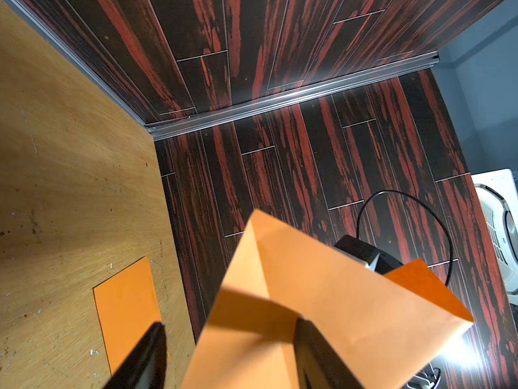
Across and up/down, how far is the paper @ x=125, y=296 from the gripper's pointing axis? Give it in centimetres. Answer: left by 16.5, down by 22.9
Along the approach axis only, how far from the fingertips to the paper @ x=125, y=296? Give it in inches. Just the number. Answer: 8.7
